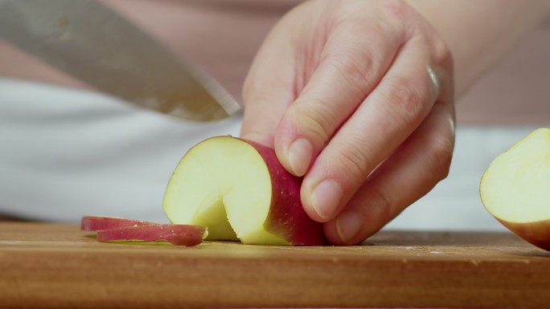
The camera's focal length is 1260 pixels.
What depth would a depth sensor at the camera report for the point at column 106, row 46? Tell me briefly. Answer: I'd estimate 20.7 inches.
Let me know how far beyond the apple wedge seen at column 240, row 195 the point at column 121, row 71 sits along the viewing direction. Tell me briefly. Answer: 4.5 inches behind.
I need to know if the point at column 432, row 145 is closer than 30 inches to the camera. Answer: yes
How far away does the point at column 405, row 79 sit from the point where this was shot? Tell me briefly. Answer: Around 17.6 inches.
